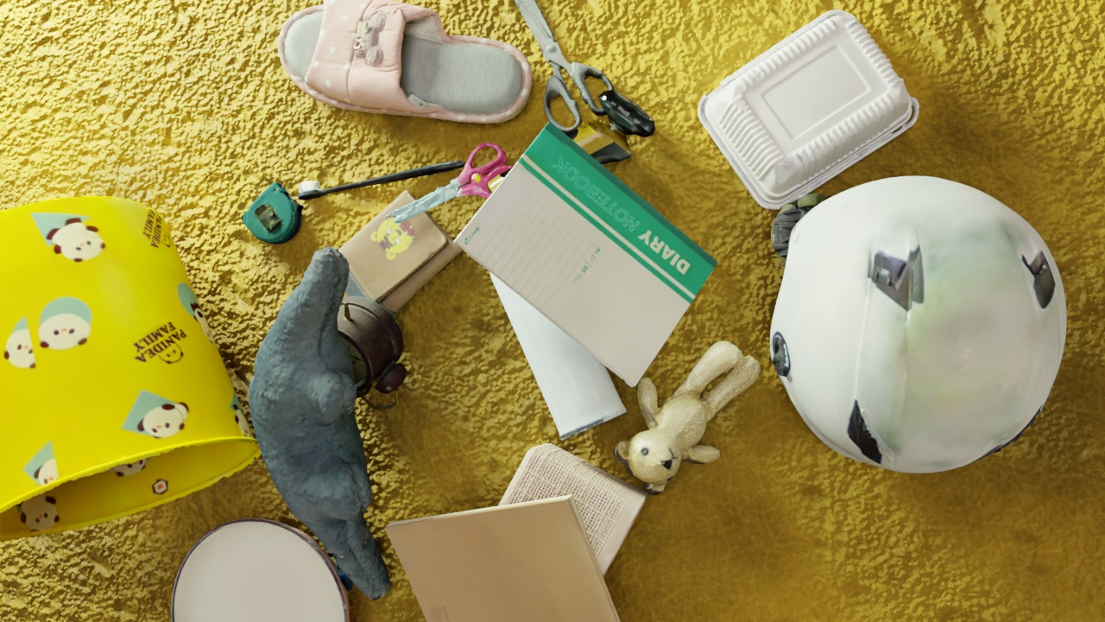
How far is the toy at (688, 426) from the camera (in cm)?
72.2
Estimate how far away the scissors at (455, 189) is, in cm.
78.3
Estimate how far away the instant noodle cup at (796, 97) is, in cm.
73.1
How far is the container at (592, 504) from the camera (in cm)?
72.2
